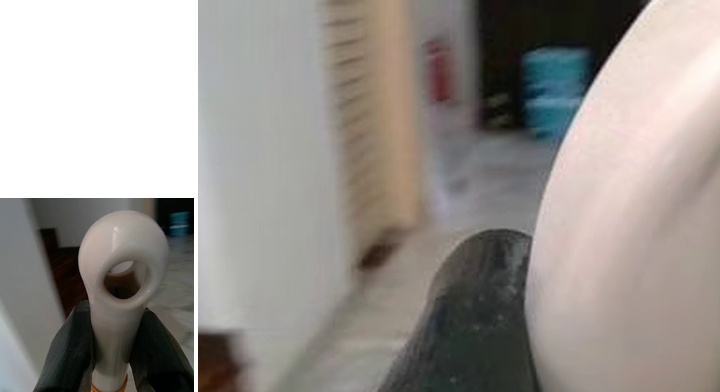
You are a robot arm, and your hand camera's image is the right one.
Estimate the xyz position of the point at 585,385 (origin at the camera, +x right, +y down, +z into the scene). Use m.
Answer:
(0.011, 0.016, 0.062)

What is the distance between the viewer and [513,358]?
63 millimetres

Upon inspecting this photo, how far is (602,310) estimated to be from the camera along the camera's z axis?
0.195ft

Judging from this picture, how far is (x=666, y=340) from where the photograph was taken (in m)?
0.06

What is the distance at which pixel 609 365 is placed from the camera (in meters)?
0.06

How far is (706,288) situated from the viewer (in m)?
0.06

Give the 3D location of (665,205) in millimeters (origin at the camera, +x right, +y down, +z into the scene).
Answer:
(17, 1, 57)

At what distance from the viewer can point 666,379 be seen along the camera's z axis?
0.198ft

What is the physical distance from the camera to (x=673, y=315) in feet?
0.19

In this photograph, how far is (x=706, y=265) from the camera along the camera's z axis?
5.8 centimetres

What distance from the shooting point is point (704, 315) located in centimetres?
5.9
